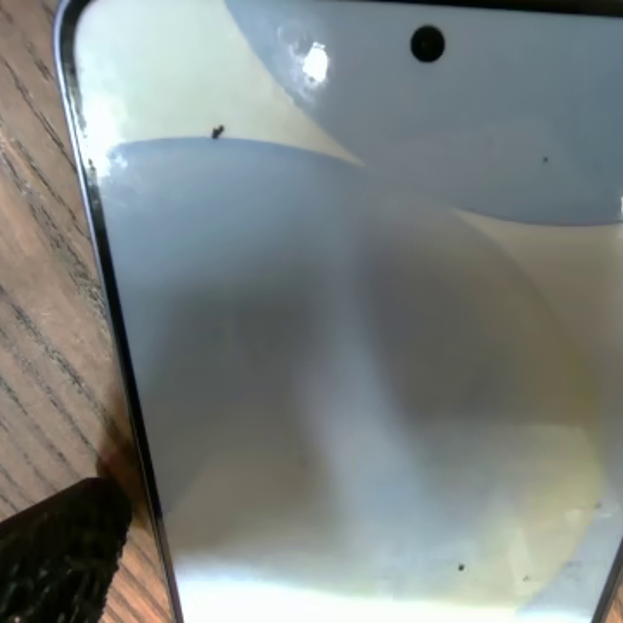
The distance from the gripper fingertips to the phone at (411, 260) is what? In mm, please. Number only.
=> 47
